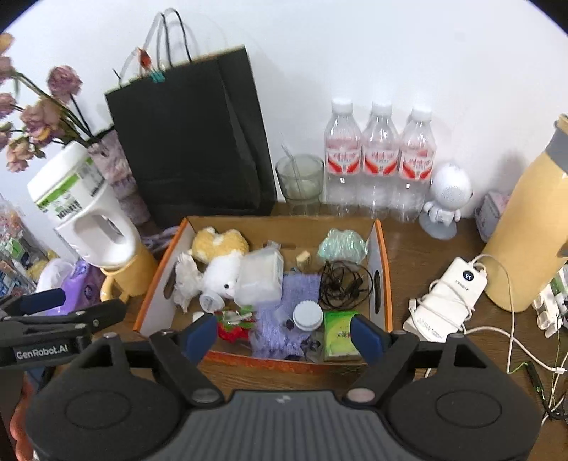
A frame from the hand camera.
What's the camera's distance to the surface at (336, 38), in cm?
28.6

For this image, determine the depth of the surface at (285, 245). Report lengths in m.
0.450

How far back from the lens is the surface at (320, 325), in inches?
13.6

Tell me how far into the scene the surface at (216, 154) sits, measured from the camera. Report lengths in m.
0.376

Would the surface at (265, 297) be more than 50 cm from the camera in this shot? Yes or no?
no

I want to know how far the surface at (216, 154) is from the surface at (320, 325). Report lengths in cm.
29.3

